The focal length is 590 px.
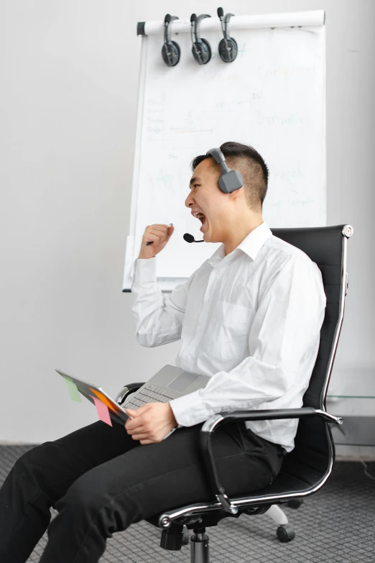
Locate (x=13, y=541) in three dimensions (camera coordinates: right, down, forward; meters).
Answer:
(-0.36, 0.54, 1.23)

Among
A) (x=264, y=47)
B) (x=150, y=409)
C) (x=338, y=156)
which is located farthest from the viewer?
(x=338, y=156)

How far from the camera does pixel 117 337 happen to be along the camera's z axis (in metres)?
2.87

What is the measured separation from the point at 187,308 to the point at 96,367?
142cm

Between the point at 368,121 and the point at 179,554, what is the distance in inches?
76.4

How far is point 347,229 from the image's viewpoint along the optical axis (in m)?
1.40

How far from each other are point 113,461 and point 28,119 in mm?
2145

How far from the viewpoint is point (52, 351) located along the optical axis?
2918 millimetres

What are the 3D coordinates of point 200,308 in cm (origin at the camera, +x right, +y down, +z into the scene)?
(3, 7, 154)

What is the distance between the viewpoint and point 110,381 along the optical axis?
289 cm

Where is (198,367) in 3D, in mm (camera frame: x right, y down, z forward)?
(27, 208, 1433)

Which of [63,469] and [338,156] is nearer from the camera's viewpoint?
[63,469]

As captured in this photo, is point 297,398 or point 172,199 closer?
point 297,398

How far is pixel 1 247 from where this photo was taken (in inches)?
115

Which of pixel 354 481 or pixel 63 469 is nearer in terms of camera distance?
pixel 63 469

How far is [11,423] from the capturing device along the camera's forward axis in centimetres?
296

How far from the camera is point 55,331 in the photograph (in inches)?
114

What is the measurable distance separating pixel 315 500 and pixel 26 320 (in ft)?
5.20

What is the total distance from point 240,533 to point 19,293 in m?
1.57

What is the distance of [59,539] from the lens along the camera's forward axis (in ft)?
3.52

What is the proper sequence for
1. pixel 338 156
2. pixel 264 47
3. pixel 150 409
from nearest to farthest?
1. pixel 150 409
2. pixel 264 47
3. pixel 338 156

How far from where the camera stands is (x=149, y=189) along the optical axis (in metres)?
2.28

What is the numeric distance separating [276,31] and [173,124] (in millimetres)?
518
